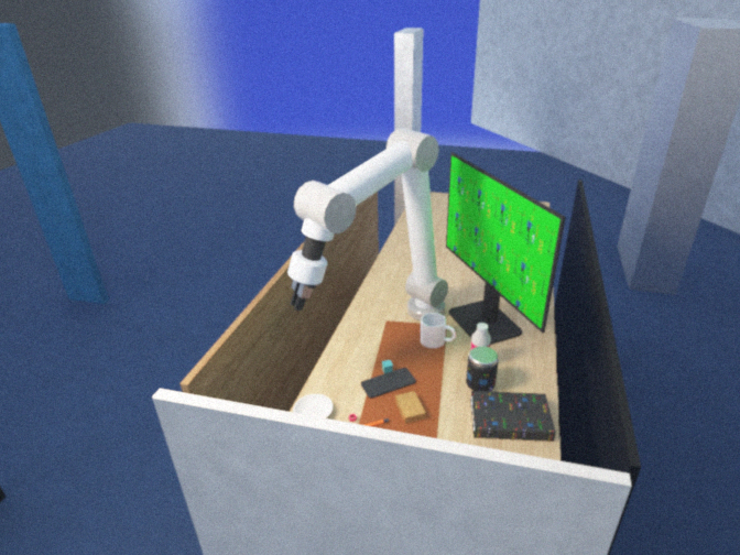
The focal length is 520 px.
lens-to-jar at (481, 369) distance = 1.36 meters
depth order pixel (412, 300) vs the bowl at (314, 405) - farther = Pixel (412, 300)
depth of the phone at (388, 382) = 1.44 meters
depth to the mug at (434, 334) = 1.55 meters
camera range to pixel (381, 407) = 1.37 meters
